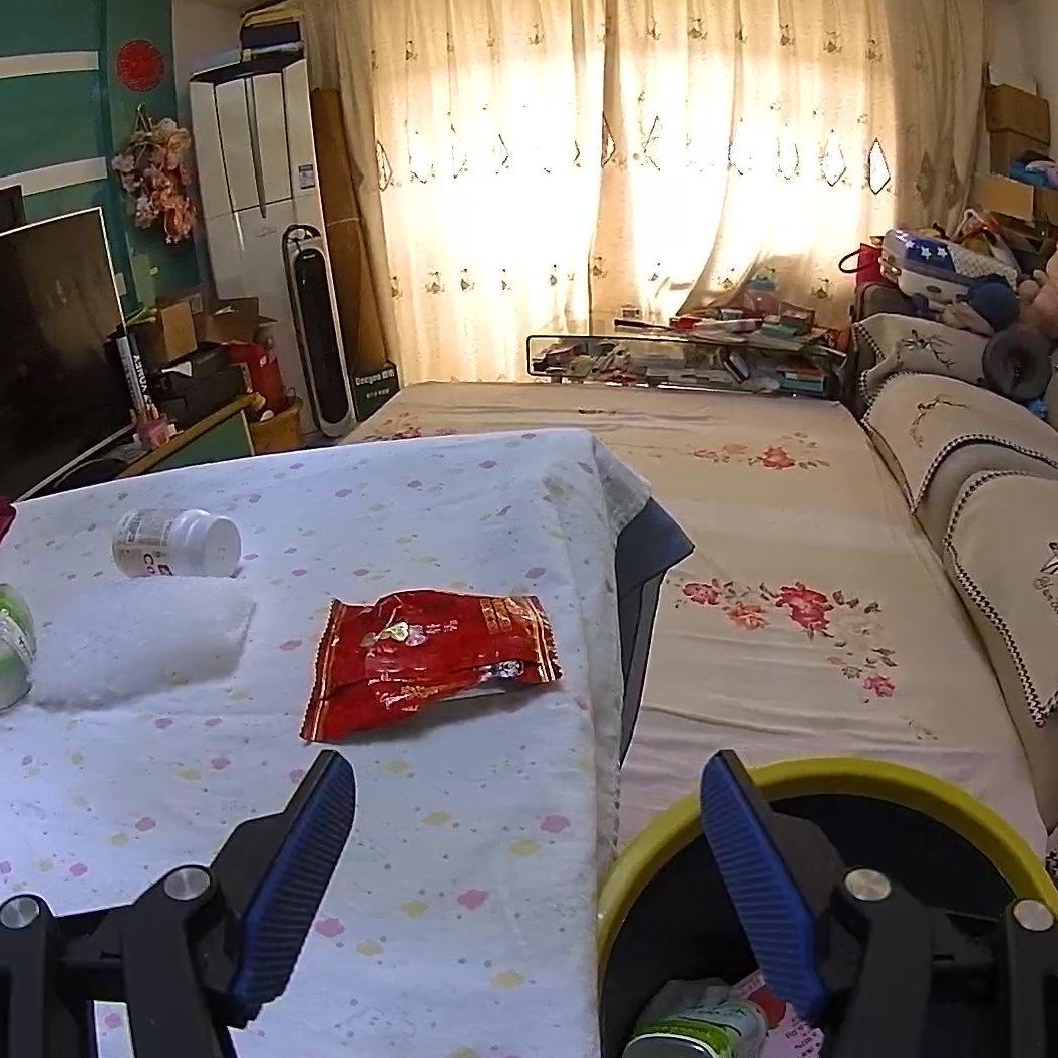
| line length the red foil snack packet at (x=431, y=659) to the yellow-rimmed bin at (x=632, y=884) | 12.5 cm. |
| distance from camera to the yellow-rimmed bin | 23.0 cm. |
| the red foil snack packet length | 10.7 cm. |
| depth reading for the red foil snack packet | 25.7 cm. |
